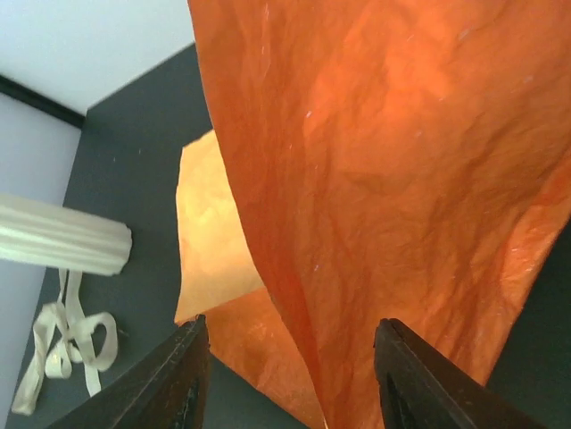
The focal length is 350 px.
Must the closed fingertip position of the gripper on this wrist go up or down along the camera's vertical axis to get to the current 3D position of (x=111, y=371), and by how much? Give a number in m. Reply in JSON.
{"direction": "down", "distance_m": 0.181}

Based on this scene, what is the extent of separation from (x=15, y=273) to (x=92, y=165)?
27.5cm

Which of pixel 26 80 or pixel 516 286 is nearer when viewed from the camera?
pixel 516 286

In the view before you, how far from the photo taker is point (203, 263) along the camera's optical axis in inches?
16.31

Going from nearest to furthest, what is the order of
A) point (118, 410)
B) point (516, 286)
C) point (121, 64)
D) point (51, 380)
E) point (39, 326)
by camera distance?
point (118, 410)
point (516, 286)
point (51, 380)
point (39, 326)
point (121, 64)

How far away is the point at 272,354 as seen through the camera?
309 millimetres

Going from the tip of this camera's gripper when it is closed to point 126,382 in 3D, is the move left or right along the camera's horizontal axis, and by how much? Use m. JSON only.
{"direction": "left", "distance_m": 0.030}

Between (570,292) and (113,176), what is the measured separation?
2.139 ft

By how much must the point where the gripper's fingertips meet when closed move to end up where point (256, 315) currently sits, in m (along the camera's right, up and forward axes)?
(-0.026, -0.059, 0.227)

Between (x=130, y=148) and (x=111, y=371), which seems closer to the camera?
(x=111, y=371)

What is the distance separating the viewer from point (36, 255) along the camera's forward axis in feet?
1.448

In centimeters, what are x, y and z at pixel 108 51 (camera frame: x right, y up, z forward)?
(-32.3, 30.5, 64.3)

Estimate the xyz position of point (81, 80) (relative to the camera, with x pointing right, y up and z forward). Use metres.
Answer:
(-0.422, 0.283, 0.728)

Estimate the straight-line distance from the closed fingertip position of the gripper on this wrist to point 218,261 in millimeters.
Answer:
317

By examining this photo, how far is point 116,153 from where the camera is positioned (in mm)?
654

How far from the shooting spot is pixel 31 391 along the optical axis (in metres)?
0.579

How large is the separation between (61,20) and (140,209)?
0.353m

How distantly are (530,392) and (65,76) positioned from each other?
2.893ft

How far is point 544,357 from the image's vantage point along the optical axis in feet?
0.711

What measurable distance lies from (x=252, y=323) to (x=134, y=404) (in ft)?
0.910

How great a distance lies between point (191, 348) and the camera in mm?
78

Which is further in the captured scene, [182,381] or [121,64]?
[121,64]

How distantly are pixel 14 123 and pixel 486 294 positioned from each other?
3.006 feet

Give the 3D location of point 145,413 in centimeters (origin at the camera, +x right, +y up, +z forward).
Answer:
(-2.2, -3.2, 5.6)

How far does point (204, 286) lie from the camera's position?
0.403 metres

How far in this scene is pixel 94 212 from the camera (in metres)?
0.643

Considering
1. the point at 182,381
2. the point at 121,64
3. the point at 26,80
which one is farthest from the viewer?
the point at 26,80
